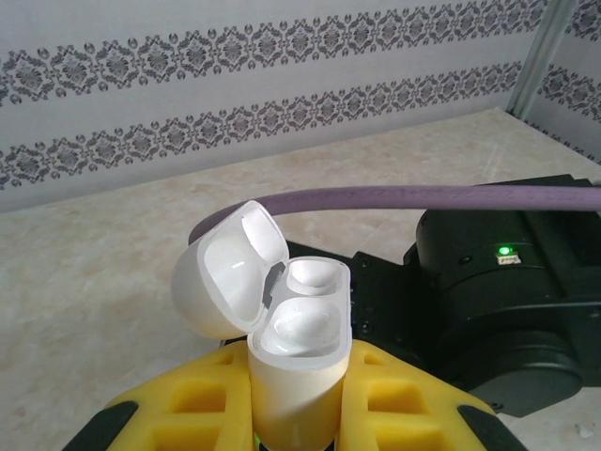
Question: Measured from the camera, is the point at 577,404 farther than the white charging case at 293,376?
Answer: yep

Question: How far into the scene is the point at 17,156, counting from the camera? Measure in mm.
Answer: Looks like 584 millimeters.

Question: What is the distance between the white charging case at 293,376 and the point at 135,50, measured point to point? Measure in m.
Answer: Roughly 0.619 meters in a straight line.

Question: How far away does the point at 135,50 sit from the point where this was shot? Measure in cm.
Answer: Approximately 55.5 centimeters.

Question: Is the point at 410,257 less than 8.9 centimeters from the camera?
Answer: nope

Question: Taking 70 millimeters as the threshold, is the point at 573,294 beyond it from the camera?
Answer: yep

